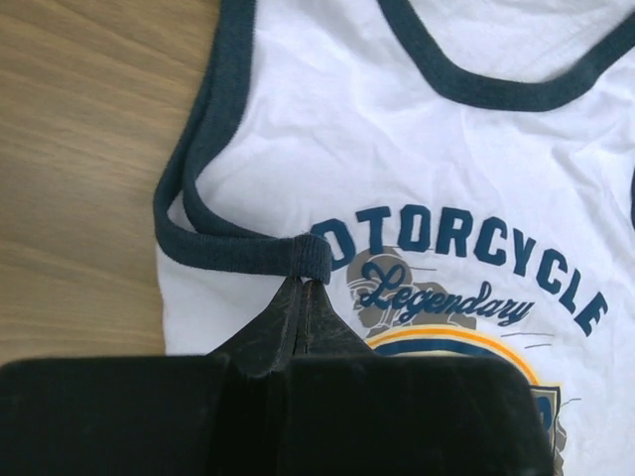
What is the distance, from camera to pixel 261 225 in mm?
191

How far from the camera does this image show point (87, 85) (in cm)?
17.0

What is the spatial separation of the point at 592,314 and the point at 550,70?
15.6 centimetres

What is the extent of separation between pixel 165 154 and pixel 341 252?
9.8cm

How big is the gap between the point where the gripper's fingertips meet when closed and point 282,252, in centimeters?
2.8

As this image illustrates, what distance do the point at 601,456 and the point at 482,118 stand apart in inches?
9.71

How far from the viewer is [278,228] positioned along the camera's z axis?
0.633 feet

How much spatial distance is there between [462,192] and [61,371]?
21.5 cm

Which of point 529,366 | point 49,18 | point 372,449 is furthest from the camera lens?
point 529,366

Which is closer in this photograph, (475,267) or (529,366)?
(475,267)

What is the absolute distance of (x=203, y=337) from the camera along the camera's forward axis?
0.191 metres

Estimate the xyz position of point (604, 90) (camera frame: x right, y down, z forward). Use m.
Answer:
(0.173, -0.093, 0.233)

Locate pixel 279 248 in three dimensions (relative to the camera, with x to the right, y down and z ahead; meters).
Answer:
(-0.018, 0.002, 0.172)

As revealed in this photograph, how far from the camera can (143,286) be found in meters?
0.184

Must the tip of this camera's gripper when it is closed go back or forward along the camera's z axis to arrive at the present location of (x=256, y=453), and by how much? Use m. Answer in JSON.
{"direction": "back", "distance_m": 0.095}

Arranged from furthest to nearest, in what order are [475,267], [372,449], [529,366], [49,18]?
[529,366]
[475,267]
[49,18]
[372,449]

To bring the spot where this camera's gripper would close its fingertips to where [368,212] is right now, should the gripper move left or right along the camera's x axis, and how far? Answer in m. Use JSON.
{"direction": "right", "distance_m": 0.031}

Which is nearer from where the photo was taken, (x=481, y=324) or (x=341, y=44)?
(x=341, y=44)

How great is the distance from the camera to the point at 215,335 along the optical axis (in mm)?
192

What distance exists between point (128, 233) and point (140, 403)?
0.549ft

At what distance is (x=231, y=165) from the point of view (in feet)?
0.611

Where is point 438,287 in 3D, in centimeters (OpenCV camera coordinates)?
(6.5, 2.4, 21.4)

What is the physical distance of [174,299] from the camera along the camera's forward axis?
0.615 ft

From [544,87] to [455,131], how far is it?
0.058m

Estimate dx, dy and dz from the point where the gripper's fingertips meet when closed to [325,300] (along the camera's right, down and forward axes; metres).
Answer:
(0.008, 0.001, -0.033)

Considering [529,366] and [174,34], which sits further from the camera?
[529,366]

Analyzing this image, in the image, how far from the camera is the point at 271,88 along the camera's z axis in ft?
0.613
